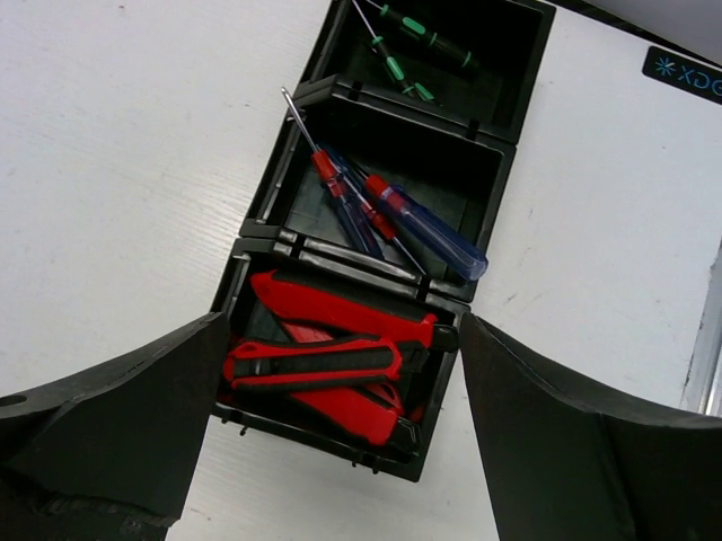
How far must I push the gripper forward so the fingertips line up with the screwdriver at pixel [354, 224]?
17.4 cm.
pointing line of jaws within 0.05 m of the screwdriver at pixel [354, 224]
No.
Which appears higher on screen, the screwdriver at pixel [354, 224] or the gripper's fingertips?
The screwdriver at pixel [354, 224].
